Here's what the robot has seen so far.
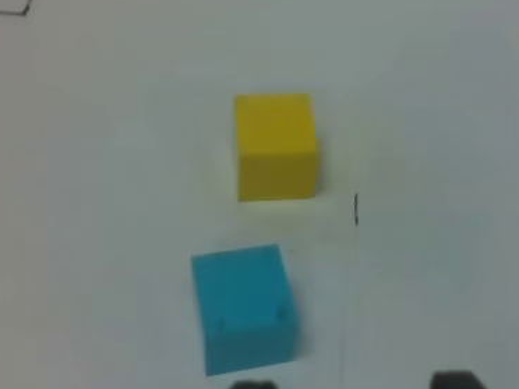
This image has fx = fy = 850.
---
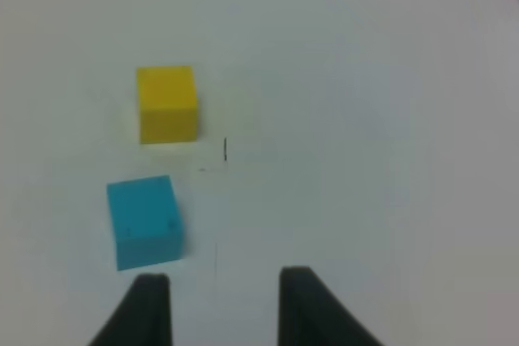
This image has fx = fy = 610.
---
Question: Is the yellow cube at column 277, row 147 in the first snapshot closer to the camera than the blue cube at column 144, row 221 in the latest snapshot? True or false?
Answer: False.

